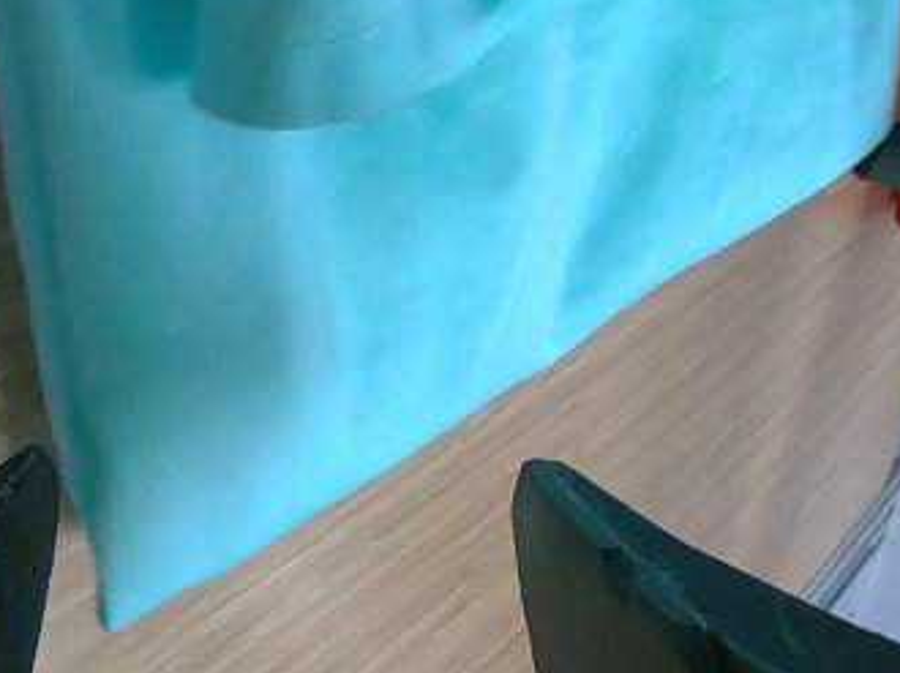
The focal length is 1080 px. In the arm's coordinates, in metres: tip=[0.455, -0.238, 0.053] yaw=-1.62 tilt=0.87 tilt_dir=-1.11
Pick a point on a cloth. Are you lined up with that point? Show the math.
Cloth: pixel (426, 6)
Going straight down, the gripper lands at: (225, 426)
Error right in the picture ≈ 0.011 m
Error up in the picture ≈ 0.063 m
Picture right, in the arm's axes = (cos(yaw), sin(yaw)) = (cos(-1.62), sin(-1.62)) = (-0.049, -0.999)
Picture up, in the arm's axes = (-sin(yaw), cos(yaw)) = (0.999, -0.049)
Move = error right · picture right + error up · picture up = 0.011 · (-0.049, -0.999) + 0.063 · (0.999, -0.049) = (0.062, -0.014) m
Target = tip + move = (0.455, -0.238) + (0.062, -0.014) = (0.517, -0.252) m
Length of the move = √(0.062² + (-0.014)²) = 0.064 m
Lined up (within 0.02 m)? 0.064 ≥ 0.02, so no
